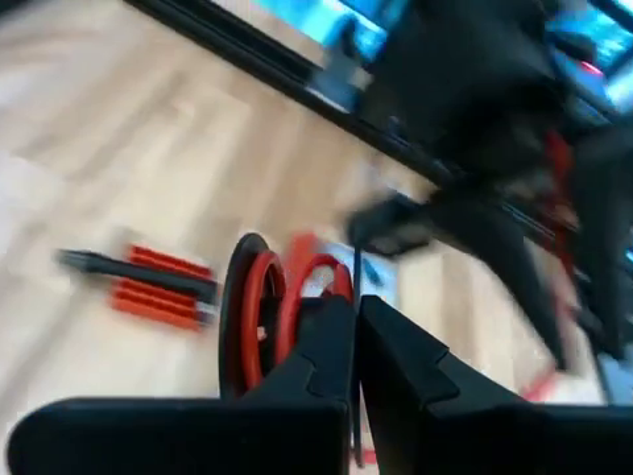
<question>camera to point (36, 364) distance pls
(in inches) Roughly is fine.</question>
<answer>9 in</answer>
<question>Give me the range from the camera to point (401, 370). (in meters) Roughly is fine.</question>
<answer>0.07 m</answer>
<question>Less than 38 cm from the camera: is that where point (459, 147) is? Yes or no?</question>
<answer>yes</answer>
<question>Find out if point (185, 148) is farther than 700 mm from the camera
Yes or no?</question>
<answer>no</answer>
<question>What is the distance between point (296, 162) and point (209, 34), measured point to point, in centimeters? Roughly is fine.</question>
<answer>19 cm</answer>
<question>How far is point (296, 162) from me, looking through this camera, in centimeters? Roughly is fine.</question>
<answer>46 cm</answer>
